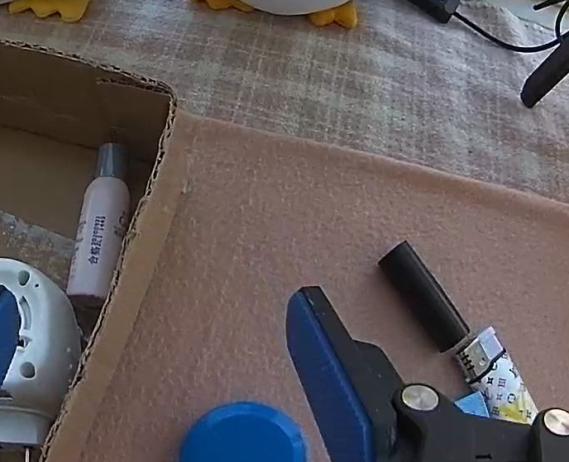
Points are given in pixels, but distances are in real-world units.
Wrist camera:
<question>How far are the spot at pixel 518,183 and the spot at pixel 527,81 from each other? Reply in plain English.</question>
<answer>The distance is about 68 millimetres.</answer>
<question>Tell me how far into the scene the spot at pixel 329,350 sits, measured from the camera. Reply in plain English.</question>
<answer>The depth is 97 millimetres.</answer>
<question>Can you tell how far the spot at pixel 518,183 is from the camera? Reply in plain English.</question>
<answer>Close to 267 millimetres.</answer>
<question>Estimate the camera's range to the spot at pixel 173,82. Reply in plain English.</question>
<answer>Roughly 266 millimetres from the viewpoint.</answer>
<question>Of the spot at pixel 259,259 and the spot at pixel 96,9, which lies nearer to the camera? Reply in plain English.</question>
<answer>The closer one is the spot at pixel 259,259.</answer>
